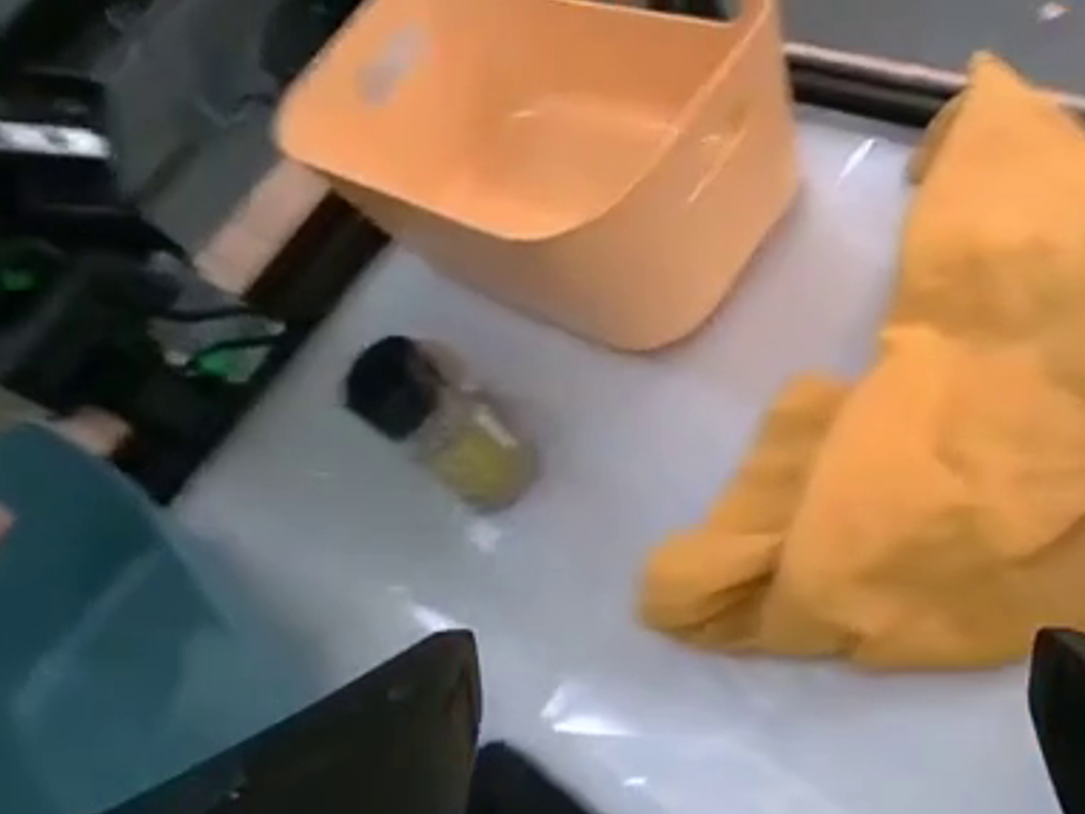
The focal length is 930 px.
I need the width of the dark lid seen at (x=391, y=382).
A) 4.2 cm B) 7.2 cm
A) 4.2 cm
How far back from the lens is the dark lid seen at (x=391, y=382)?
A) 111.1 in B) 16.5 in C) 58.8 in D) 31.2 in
B) 16.5 in
